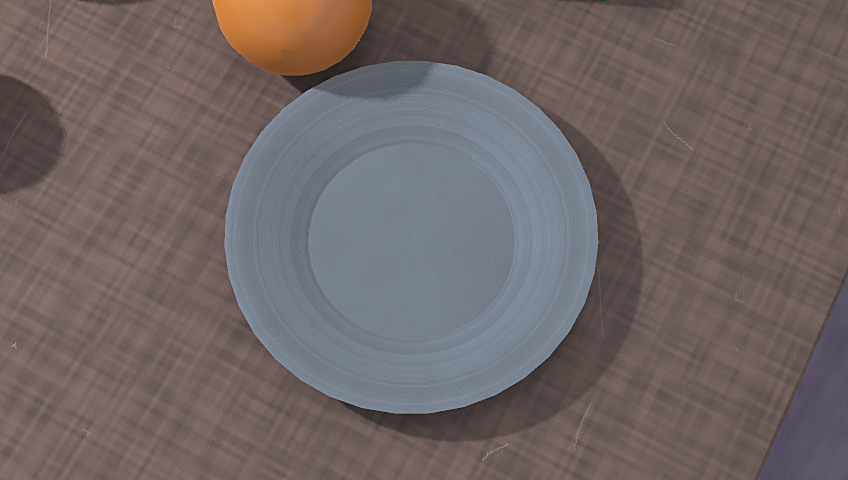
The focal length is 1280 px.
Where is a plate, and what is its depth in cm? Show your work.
Pixel: (411, 237)
Edge pixels: (225, 237), (597, 237)
Apparent size = 597 - 225 = 372 px
True size ≈ 17.3 cm
Distance = focal length × true size / apparent size = 1280 × 17.3 / 372 = 59.5 cm
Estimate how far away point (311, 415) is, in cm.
58.6
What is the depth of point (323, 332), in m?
0.588
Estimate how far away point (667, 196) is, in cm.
62.1
